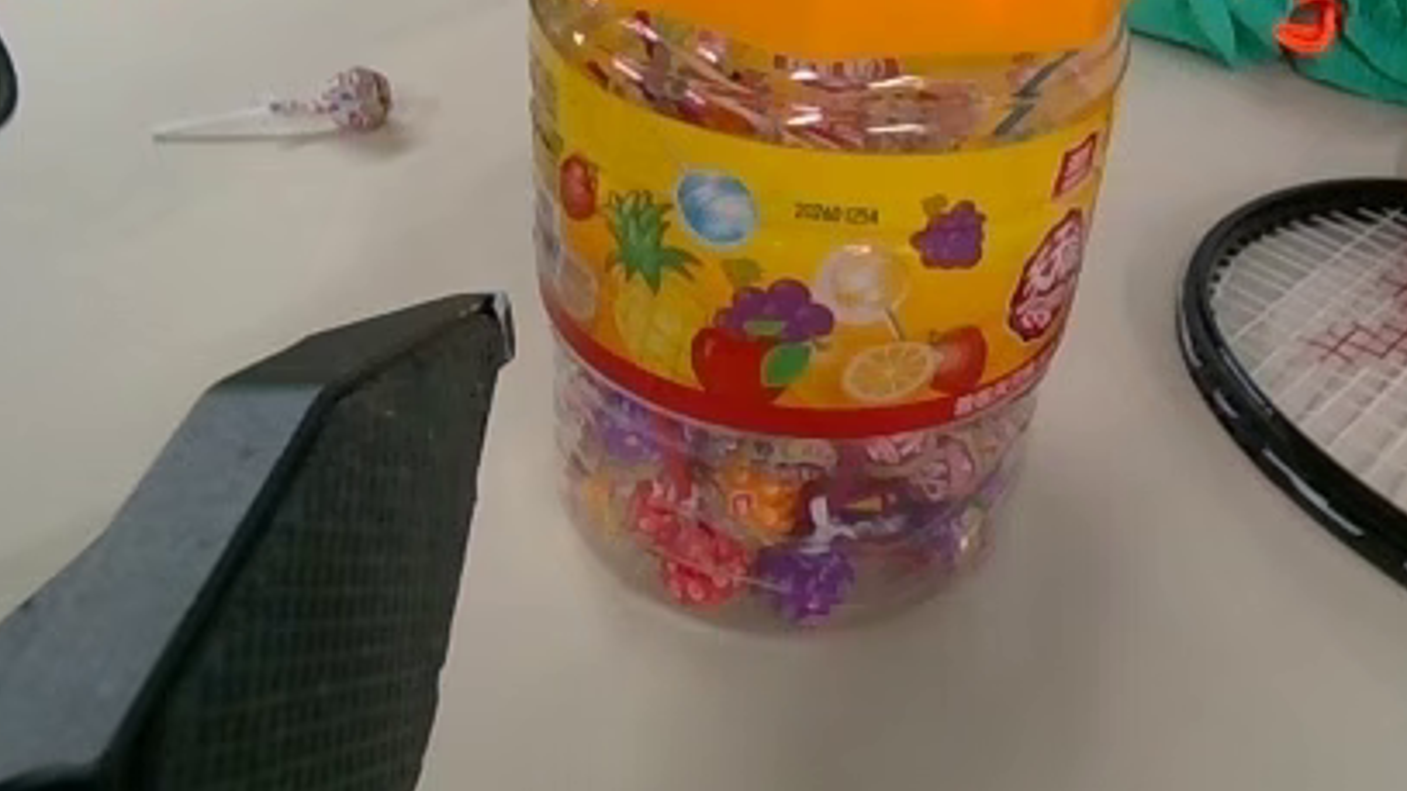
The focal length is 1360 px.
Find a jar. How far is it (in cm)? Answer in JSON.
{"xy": [821, 150], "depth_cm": 28.3}
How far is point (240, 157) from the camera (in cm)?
50.7
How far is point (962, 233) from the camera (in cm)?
30.5
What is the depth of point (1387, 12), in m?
0.705
